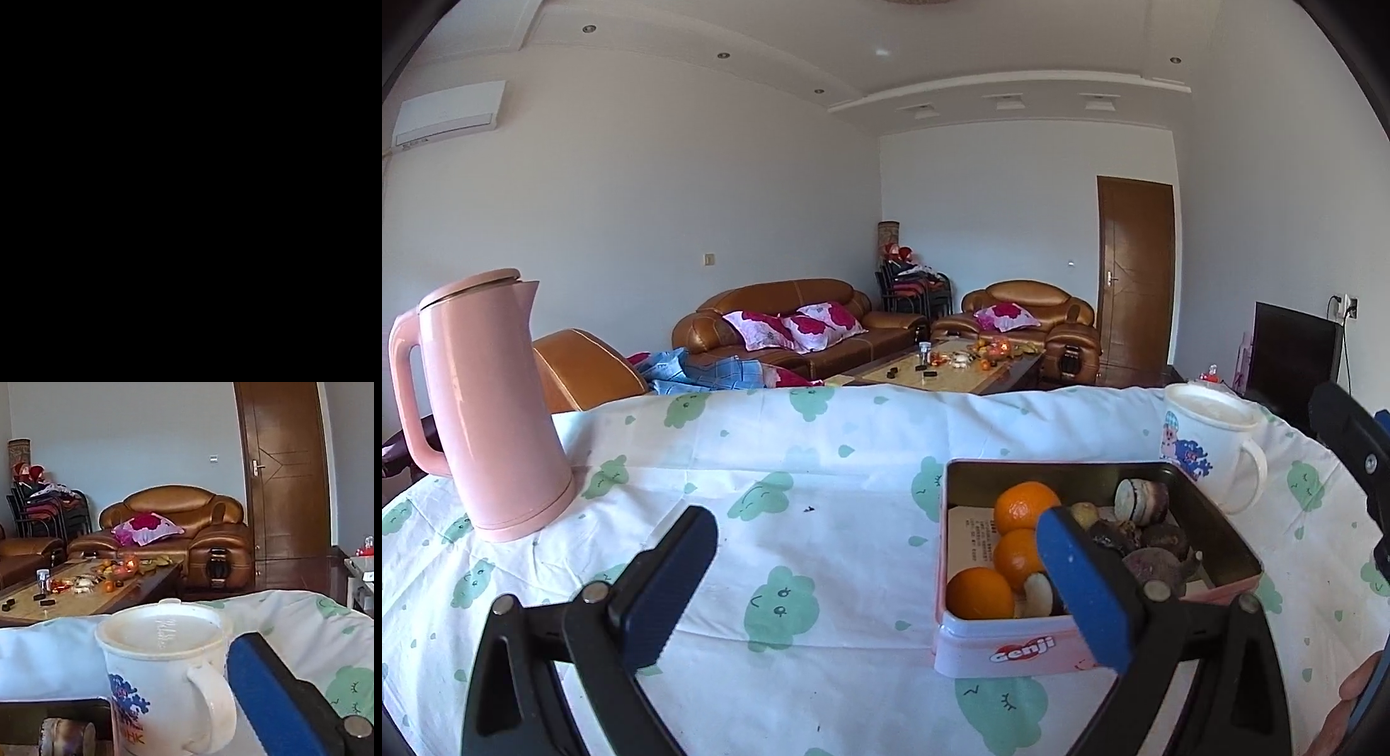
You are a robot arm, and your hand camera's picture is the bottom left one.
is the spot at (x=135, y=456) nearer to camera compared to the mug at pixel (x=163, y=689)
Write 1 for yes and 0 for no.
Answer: 0
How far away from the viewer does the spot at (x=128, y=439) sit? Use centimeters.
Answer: 425.5 cm
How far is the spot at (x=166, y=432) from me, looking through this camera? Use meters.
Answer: 4.202 m
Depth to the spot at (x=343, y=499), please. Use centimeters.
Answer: 394.7 cm
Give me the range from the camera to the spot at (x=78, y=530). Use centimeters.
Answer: 422.8 cm
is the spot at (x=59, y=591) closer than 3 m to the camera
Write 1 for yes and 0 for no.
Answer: 1
